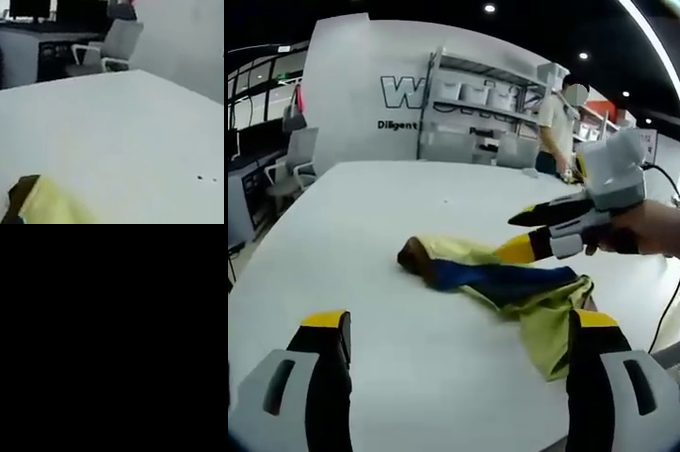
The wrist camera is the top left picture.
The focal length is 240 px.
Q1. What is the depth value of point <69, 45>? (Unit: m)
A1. I'd say 2.250 m.

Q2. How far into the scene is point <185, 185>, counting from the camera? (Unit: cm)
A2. It's roughly 36.5 cm from the lens.

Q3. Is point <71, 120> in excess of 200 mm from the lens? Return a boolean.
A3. True

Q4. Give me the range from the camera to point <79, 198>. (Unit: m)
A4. It's about 0.286 m away.

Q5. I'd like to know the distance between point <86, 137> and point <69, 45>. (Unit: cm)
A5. The distance is about 197.3 cm.

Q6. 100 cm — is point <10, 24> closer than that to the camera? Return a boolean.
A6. False

